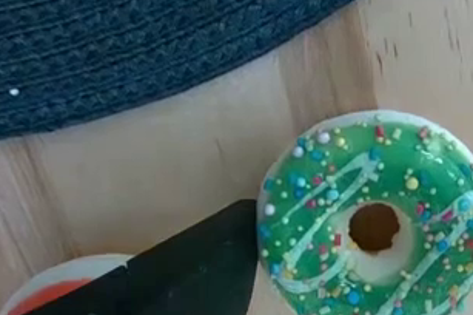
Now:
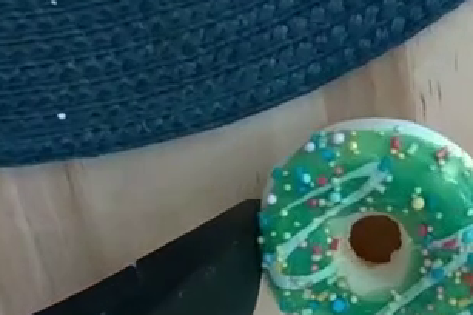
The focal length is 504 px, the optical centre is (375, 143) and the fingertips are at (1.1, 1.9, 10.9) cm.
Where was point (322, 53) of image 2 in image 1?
[272, 14]
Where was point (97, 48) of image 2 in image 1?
[44, 21]
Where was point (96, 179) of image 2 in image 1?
[56, 154]
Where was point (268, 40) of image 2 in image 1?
[216, 4]
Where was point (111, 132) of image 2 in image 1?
[66, 105]
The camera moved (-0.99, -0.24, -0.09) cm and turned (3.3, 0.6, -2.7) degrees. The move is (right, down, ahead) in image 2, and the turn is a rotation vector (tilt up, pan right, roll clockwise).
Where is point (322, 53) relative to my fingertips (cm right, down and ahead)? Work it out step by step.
Match in image 1: (272, 14)
Lens distortion: small
Corrected for the turn = (272, 14) rotated by (-3.3, -0.6, 2.7) degrees = (273, 40)
Disparity in x = 273 - 322 = -49 px
Pixels from centre = 273 - 375 = -102 px
Depth = (focal length * move right - pixels from centre * move ahead) / disparity = (504 * (-0.99) - (-102) * (-0.09)) / (-49) = (-498.96 - 9.18) / (-49) = -508.14 / (-49) = 10.4 cm
Right of the camera = (x - centre x) * depth / focal length = (322 - 375) * 10.4 / 504 = -1.1 cm
Down from the camera = (y - centre y) * depth / focal length = (53 - 143) * 10.4 / 504 = -1.9 cm
From the fingertips = (right, down, depth) - fingertips = (-1.1, -1.9, 10.4) - (1.1, 1.9, 10.9) = (-2.2, -3.8, -0.5) cm
Between the fingers? no
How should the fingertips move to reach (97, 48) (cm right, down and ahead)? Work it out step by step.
Match in image 1: (44, 21)
Lens distortion: small
Corrected for the turn = (44, 21) rotated by (-3.3, -0.6, 2.7) degrees = (46, 35)
Disparity in x = 46 - 97 = -51 px
Pixels from centre = 46 - 375 = -329 px
Depth = (focal length * move right - pixels from centre * move ahead) / disparity = (504 * (-0.99) - (-329) * (-0.09)) / (-51) = (-498.96 - 29.61) / (-51) = -528.57 / (-51) = 10.4 cm
Right of the camera = (x - centre x) * depth / focal length = (97 - 375) * 10.4 / 504 = -5.7 cm
Down from the camera = (y - centre y) * depth / focal length = (48 - 143) * 10.4 / 504 = -2.0 cm
From the fingertips = (right, down, depth) - fingertips = (-5.7, -2.0, 10.4) - (1.1, 1.9, 10.9) = (-6.8, -3.9, -0.5) cm
Between the fingers? no
